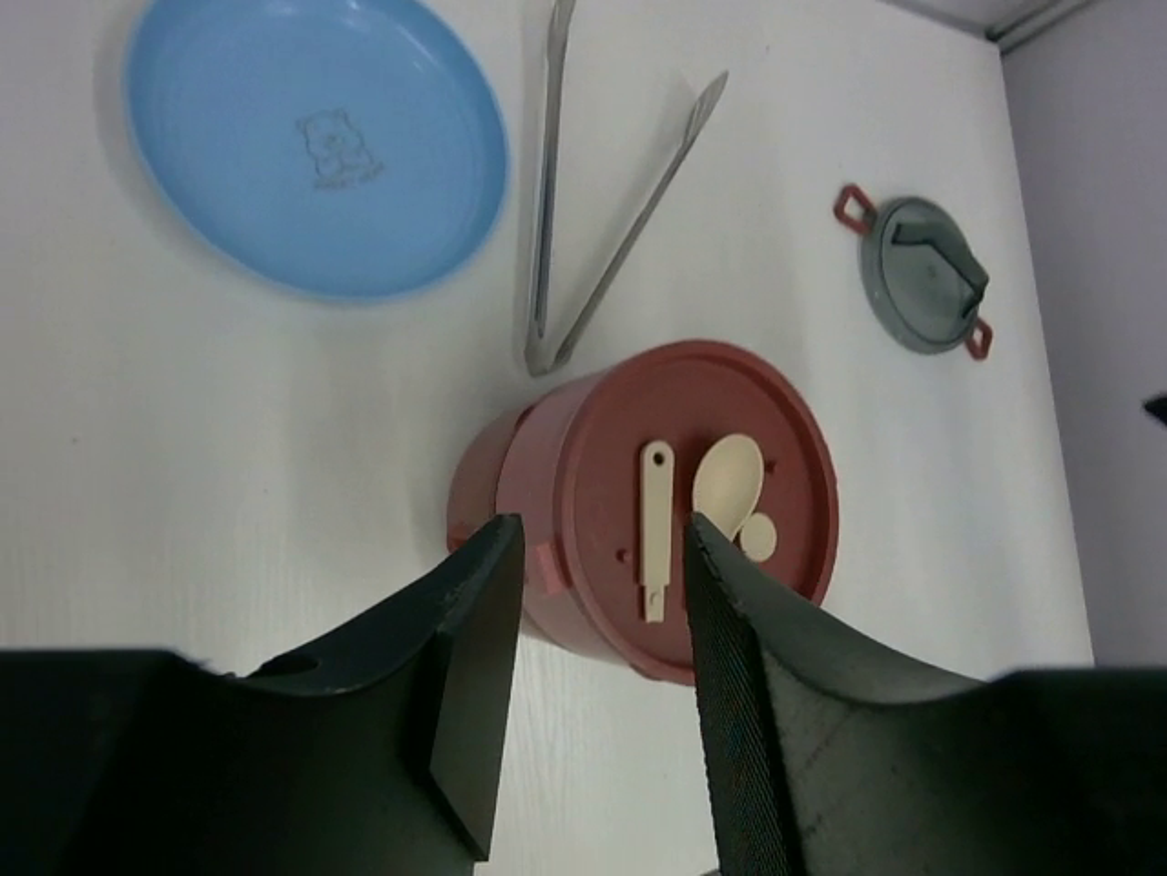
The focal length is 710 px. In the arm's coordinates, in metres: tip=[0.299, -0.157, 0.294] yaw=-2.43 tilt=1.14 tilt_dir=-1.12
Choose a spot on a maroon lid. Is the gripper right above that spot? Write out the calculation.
Maroon lid: pixel (686, 393)
Going straight down, the gripper lands at: (354, 564)
Gap right in the picture: about 0.103 m
Gap up in the picture: about 0.071 m
Picture right, in the arm's axes = (cos(yaw), sin(yaw)) = (cos(-2.43), sin(-2.43)) = (-0.757, -0.653)
Picture up, in the arm's axes = (-sin(yaw), cos(yaw)) = (0.653, -0.757)
Move = gap right * picture right + gap up * picture up = 0.103 * (-0.757, -0.653) + 0.071 * (0.653, -0.757) = (-0.032, -0.121) m
Goal = tip + move = (0.299, -0.157) + (-0.032, -0.121) = (0.267, -0.278) m
Length of the move = sqrt((-0.032)^2 + (-0.121)^2) = 0.125 m
Lined up (within 0.02 m)? 0.125 >= 0.02, so no
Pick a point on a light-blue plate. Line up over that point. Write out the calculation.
Light-blue plate: pixel (321, 135)
Going straight down, the gripper lands at: (354, 564)
Gap right in the picture: about -0.038 m
Gap up in the picture: about 0.239 m
Picture right, in the arm's axes = (cos(yaw), sin(yaw)) = (cos(-2.43), sin(-2.43)) = (-0.757, -0.653)
Picture up, in the arm's axes = (-sin(yaw), cos(yaw)) = (0.653, -0.757)
Move = gap right * picture right + gap up * picture up = -0.038 * (-0.757, -0.653) + 0.239 * (0.653, -0.757) = (0.185, -0.156) m
Goal = tip + move = (0.299, -0.157) + (0.185, -0.156) = (0.484, -0.313) m
Length of the move = sqrt(0.185^2 + (-0.156)^2) = 0.242 m
Already lined up (within 0.02 m)? 0.242 >= 0.02, so no
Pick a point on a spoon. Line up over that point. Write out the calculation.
Spoon: pixel (732, 473)
Going straight down, the gripper lands at: (354, 564)
Gap right in the picture: about 0.121 m
Gap up in the picture: about 0.036 m
Picture right, in the arm's axes = (cos(yaw), sin(yaw)) = (cos(-2.43), sin(-2.43)) = (-0.757, -0.653)
Picture up, in the arm's axes = (-sin(yaw), cos(yaw)) = (0.653, -0.757)
Move = gap right * picture right + gap up * picture up = 0.121 * (-0.757, -0.653) + 0.036 * (0.653, -0.757) = (-0.068, -0.106) m
Goal = tip + move = (0.299, -0.157) + (-0.068, -0.106) = (0.231, -0.263) m
Length of the move = sqrt((-0.068)^2 + (-0.106)^2) = 0.126 m
Already lined up (within 0.02 m)? 0.126 >= 0.02, so no
